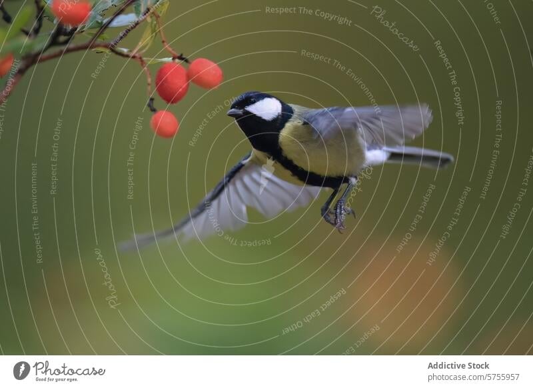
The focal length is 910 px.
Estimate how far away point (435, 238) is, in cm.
62.4
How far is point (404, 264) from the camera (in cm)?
63.1
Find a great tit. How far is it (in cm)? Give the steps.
Location: (304, 161)
Edges: (122, 246), (429, 113)
Apparent size = sqrt((429 - 122)^2 + (246 - 113)^2) = 335 px
Physical size ≈ 18.8 cm
Distance = focal length * physical size / apparent size = 910 * 18.8 / 335 = 51.1 cm
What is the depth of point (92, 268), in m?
0.594
